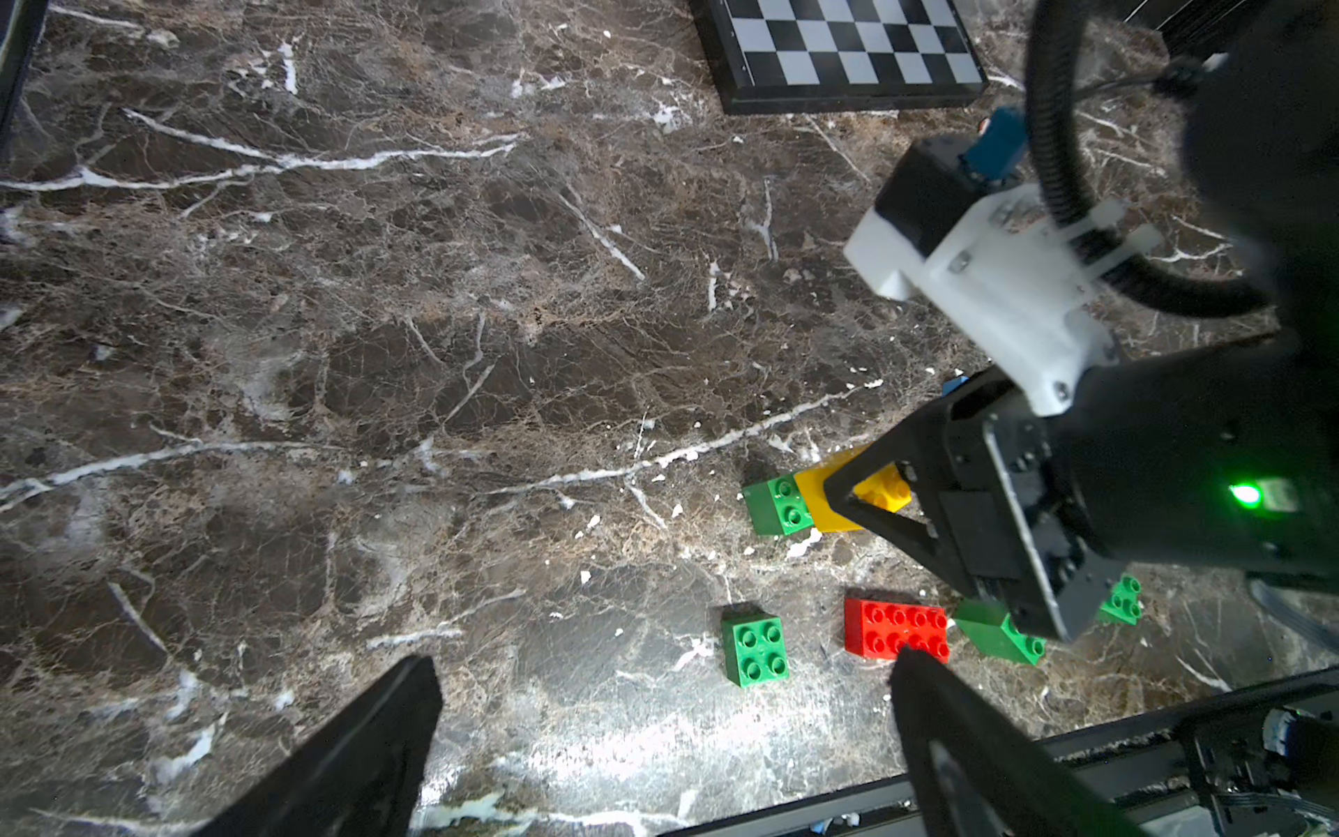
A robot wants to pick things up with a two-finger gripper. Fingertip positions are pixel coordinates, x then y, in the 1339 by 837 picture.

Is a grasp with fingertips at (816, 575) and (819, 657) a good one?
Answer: No

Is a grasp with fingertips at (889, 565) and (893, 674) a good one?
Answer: Yes

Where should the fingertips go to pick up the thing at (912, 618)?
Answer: [[888, 585], [890, 663]]

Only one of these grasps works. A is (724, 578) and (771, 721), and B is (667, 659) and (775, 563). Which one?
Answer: A

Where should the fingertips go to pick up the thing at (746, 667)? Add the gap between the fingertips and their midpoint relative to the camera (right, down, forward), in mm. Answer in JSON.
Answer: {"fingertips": [[709, 654], [789, 637]], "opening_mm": 55, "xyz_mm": [58, 139, 290]}

